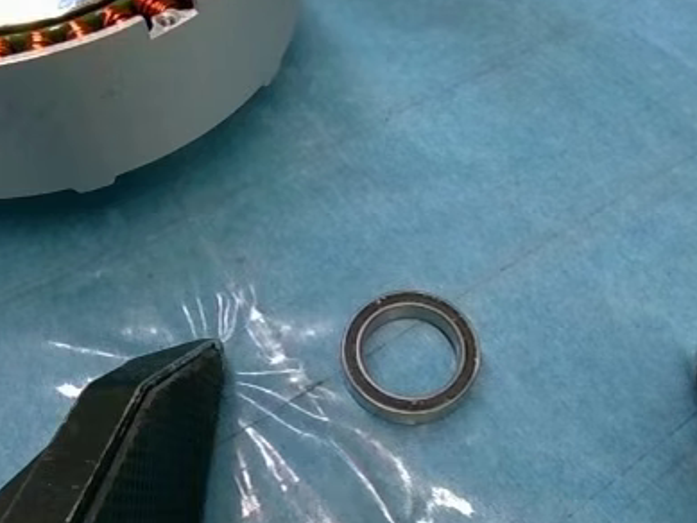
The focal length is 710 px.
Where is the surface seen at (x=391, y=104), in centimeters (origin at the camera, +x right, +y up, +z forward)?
(0.8, 2.9, 13.4)

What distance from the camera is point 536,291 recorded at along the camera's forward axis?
0.112m

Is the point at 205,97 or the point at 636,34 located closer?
the point at 205,97

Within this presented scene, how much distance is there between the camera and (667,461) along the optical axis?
3.80 inches

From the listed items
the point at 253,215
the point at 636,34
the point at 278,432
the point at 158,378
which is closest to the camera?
the point at 158,378

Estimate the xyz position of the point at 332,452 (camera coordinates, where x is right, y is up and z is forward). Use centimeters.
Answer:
(-0.2, -2.7, 9.7)

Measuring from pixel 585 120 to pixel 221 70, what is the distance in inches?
2.71

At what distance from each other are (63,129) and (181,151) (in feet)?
0.094

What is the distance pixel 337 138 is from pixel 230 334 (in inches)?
1.67

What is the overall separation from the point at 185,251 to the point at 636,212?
77mm

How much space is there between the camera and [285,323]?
0.356 ft

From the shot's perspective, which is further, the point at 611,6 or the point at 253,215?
the point at 611,6

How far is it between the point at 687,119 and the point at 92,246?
4.39 inches

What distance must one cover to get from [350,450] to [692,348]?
0.055 m

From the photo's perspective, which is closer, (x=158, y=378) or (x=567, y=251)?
(x=158, y=378)

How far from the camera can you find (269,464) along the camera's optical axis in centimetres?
9.6

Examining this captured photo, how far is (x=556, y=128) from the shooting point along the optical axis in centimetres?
13.3

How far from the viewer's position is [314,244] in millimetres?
116

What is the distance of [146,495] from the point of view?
0.232ft

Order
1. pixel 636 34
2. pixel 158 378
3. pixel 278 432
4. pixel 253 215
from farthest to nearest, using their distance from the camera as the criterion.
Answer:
pixel 636 34 > pixel 253 215 > pixel 278 432 > pixel 158 378

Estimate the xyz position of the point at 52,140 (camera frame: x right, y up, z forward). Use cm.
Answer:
(-4.1, 1.7, 10.0)

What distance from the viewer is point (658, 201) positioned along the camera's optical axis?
0.404 feet

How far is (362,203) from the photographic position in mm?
121
